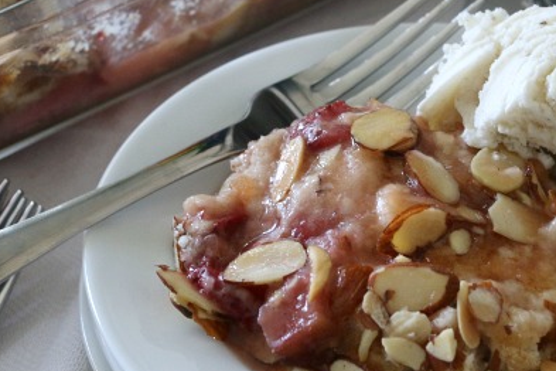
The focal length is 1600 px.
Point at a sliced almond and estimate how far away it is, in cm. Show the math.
Pixel: (412, 286)
Edge pixels: (368, 283), (456, 290)
Span in pixels = √((456 − 368)² + (290 − 283)²) = 88 px
Real span ≈ 1.8 cm
Depth = focal length × real span / span in pixels = 1600 × 1.8 / 88 = 32.7 cm
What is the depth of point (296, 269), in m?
0.33
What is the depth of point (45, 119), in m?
0.43
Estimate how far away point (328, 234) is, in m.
0.34
